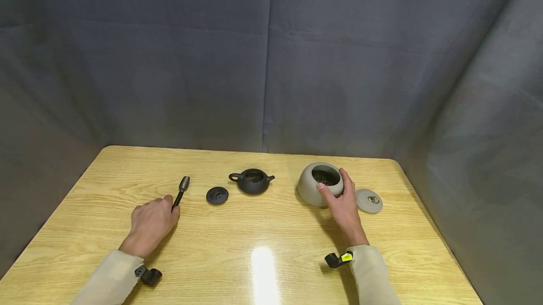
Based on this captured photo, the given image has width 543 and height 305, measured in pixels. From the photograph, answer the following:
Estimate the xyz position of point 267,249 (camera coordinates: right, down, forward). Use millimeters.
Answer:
(-5, 249, 498)

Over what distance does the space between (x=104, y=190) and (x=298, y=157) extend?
0.56 meters

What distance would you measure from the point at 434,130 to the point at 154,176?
2.567 feet

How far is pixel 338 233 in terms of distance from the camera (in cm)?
54.4

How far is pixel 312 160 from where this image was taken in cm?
71.6

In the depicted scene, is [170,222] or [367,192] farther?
[367,192]

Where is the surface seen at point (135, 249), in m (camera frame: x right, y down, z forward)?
(-0.246, 0.195, 0.390)

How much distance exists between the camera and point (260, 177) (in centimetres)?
62.9

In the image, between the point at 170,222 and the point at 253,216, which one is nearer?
the point at 170,222

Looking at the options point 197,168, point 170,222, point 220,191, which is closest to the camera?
point 170,222

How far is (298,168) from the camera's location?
0.68m

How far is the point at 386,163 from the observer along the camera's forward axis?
73.6cm

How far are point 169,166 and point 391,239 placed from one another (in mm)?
657

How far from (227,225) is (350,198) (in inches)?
12.05

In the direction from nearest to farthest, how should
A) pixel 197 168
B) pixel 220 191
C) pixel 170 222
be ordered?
pixel 170 222 → pixel 220 191 → pixel 197 168

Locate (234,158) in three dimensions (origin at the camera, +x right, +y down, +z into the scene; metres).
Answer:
(-0.113, 0.022, 0.687)

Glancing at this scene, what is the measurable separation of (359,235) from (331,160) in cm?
31.4

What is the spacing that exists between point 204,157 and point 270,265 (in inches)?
15.62

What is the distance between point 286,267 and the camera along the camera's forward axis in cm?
47.4

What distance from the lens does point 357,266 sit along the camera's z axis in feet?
1.38

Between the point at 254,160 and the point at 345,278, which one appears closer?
the point at 345,278

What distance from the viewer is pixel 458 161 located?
0.51 meters

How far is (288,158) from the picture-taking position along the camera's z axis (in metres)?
0.70
